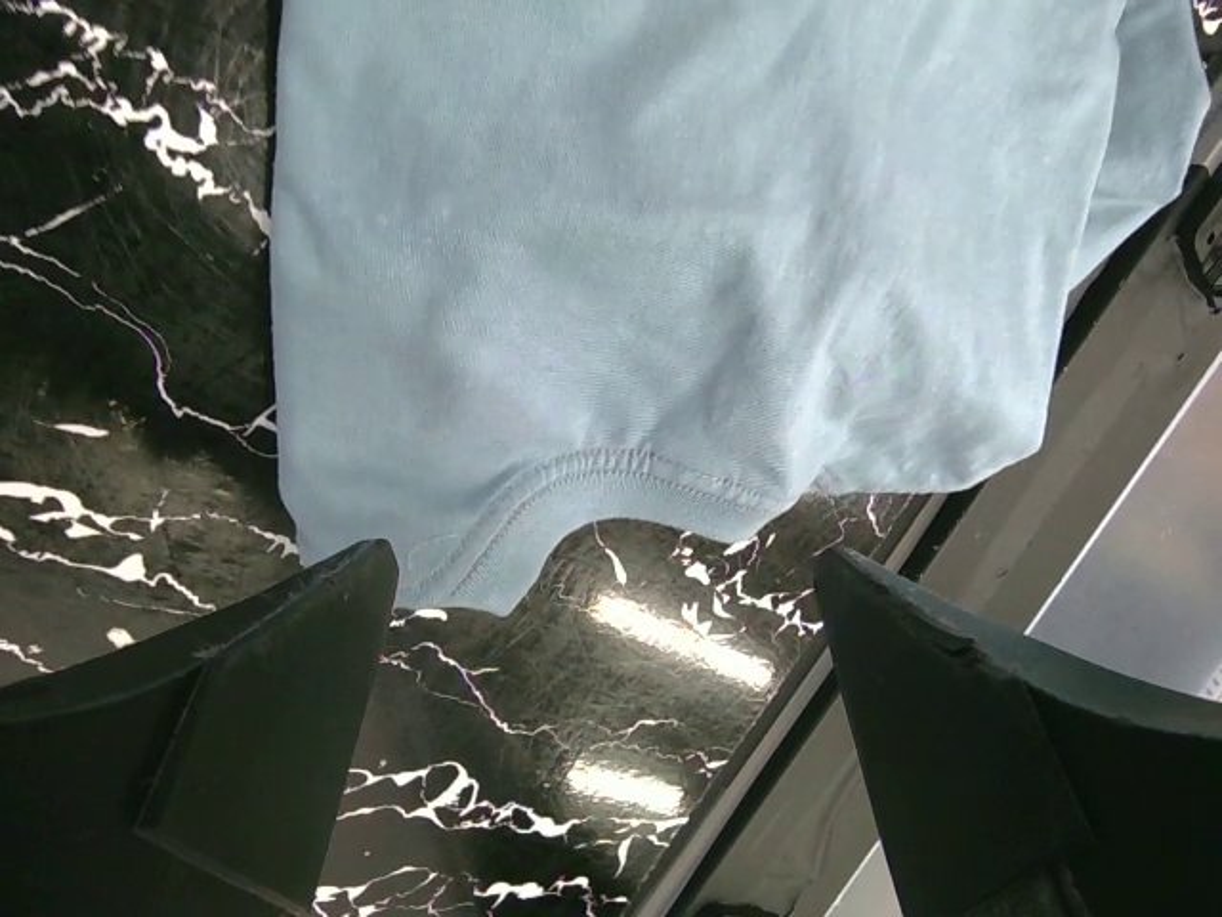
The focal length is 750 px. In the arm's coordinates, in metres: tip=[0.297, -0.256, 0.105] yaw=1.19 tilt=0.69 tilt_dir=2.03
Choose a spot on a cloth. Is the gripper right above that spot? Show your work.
Cloth: pixel (694, 262)
Spot straight below the gripper: (476, 446)
Gap right in the image ≈ 0.050 m
Gap up in the image ≈ 0.051 m
Image right, in the arm's axes = (cos(yaw), sin(yaw)) = (cos(1.19), sin(1.19)) = (0.372, 0.928)
Image up, in the arm's axes = (-sin(yaw), cos(yaw)) = (-0.928, 0.372)
Move = gap right · image right + gap up · image up = 0.050 · (0.372, 0.928) + 0.051 · (-0.928, 0.372) = (-0.029, 0.065) m
New position = tip + move = (0.297, -0.256) + (-0.029, 0.065) = (0.268, -0.191) m
Length of the move = √((-0.029)² + 0.065²) = 0.071 m
Lined up (within 0.02 m)? 0.071 ≥ 0.02, so no
